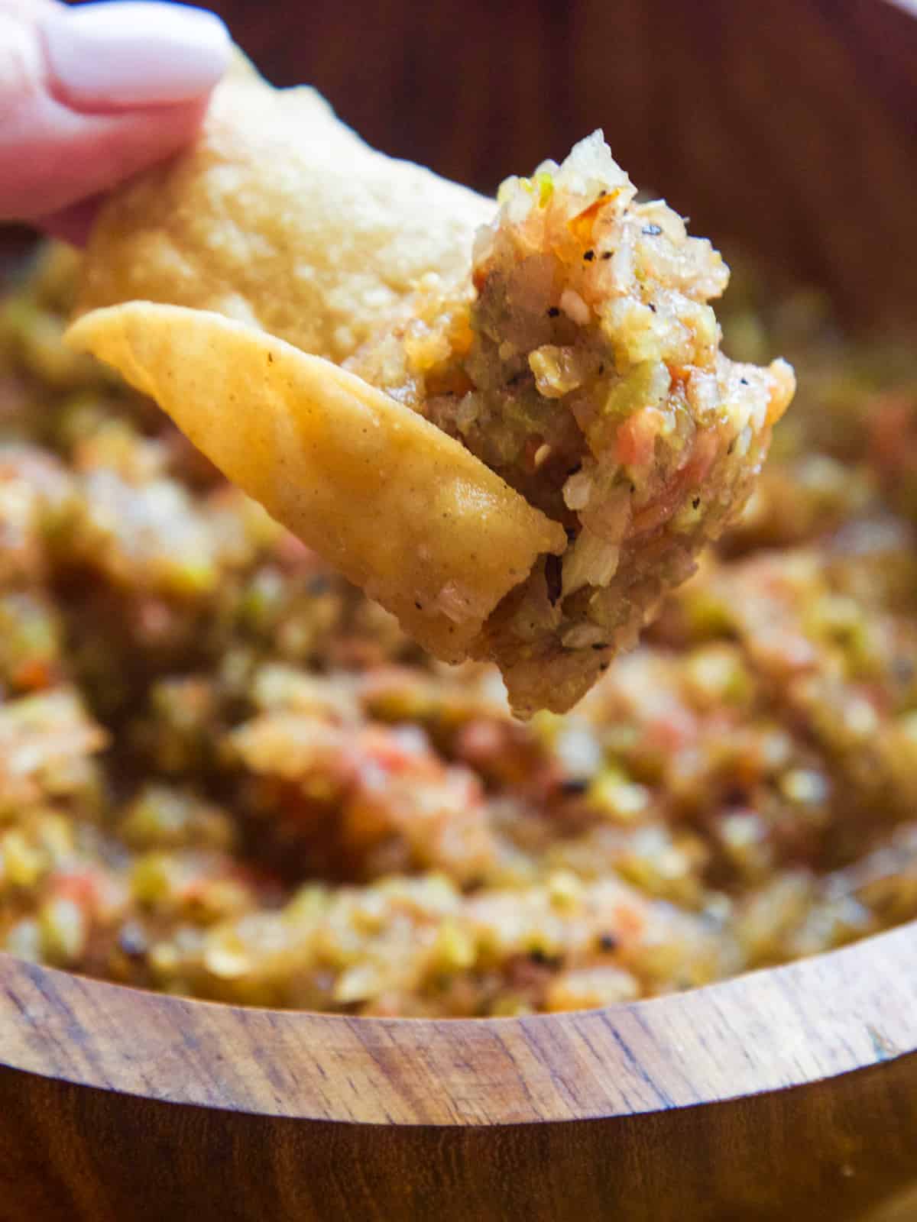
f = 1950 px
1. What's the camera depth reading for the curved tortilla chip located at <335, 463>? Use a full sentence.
The curved tortilla chip located at <335, 463> sits 15.4cm from the camera.
